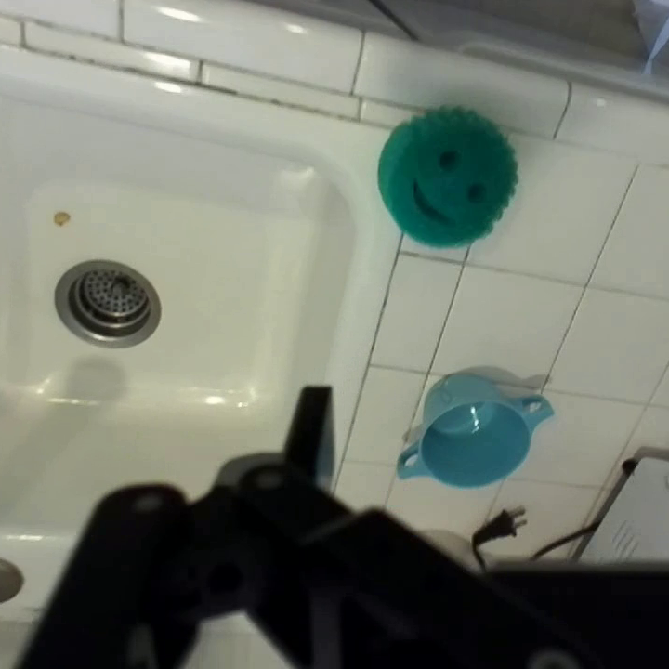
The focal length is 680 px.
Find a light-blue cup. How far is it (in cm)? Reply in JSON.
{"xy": [468, 449], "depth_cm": 63.0}
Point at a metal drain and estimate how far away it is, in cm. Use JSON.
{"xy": [105, 298], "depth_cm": 75.7}
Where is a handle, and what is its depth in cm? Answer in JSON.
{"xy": [411, 467], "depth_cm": 59.5}
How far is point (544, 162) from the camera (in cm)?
53.3
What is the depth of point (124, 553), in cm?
9.6
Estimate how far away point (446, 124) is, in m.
0.475
